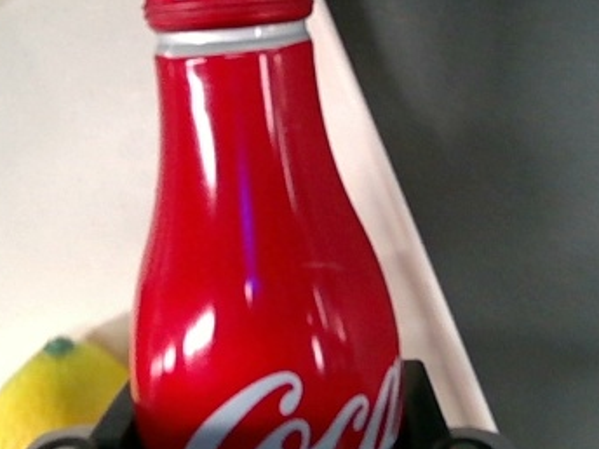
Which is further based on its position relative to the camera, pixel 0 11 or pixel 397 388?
pixel 0 11

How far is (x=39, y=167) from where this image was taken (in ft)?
0.700

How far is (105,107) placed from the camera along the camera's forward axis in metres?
0.202

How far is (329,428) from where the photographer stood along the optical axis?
11.2 centimetres

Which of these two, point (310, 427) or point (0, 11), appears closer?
point (310, 427)

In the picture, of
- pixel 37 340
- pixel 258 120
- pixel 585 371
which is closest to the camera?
pixel 258 120

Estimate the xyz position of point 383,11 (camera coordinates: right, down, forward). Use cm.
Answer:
(2.3, -5.8, 17.6)

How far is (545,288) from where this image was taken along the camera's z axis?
184 mm

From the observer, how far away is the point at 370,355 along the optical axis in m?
0.114

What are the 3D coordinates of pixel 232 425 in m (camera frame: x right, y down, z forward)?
(-0.011, 0.032, 0.111)

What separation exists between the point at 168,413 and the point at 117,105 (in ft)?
0.375

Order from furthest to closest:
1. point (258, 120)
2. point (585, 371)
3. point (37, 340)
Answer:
point (37, 340)
point (585, 371)
point (258, 120)

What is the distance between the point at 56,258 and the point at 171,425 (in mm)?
121

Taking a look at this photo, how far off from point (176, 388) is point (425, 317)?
0.100 metres

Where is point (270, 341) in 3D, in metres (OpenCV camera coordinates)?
(-0.004, 0.018, 0.107)

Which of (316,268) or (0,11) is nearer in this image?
(316,268)

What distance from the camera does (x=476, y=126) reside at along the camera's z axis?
178 mm

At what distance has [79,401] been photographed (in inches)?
7.21

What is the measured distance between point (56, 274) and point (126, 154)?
0.049 m

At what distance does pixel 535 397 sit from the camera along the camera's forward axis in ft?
0.635

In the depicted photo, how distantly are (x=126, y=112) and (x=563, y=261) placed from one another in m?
0.133

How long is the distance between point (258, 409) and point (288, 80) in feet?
0.172

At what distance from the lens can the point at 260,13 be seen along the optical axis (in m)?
0.103
